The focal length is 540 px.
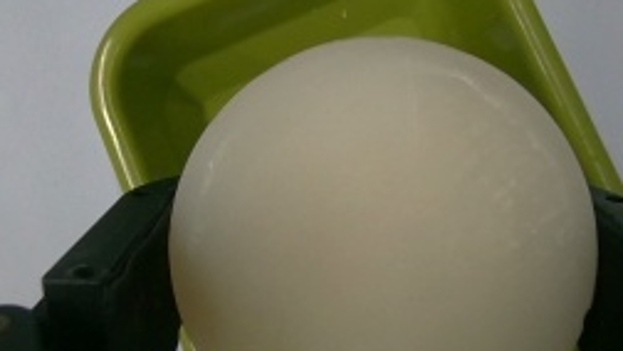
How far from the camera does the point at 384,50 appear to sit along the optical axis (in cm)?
7.3

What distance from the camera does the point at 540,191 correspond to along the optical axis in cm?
7.5

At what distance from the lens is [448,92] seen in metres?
0.072

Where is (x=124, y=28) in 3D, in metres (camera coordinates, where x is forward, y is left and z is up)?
(0.112, 0.039, 0.031)

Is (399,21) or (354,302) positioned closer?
(354,302)

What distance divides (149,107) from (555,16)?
108mm

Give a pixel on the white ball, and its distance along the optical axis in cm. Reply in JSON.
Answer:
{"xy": [381, 245], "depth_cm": 7.3}

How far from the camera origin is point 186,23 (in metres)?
0.116

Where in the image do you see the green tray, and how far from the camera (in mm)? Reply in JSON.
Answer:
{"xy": [152, 60], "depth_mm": 120}

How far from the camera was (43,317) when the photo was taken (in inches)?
2.60

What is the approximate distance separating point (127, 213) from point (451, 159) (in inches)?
1.89

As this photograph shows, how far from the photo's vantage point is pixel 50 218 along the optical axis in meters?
0.148

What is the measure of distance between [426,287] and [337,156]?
22 millimetres

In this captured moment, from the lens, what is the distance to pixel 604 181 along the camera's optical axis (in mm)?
91

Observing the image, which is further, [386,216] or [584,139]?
[584,139]

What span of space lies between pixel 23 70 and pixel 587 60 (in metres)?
0.156

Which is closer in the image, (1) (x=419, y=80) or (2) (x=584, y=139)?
(1) (x=419, y=80)

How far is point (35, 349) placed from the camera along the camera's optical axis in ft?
0.199

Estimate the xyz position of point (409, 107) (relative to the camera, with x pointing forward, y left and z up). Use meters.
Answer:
(0.072, -0.013, 0.009)
